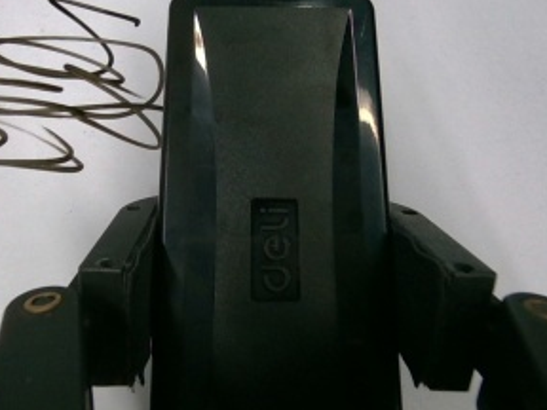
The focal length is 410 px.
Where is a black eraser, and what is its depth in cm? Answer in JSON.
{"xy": [268, 205], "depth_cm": 7.7}
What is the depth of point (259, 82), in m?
0.080
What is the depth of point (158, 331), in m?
0.076
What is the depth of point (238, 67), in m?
0.081
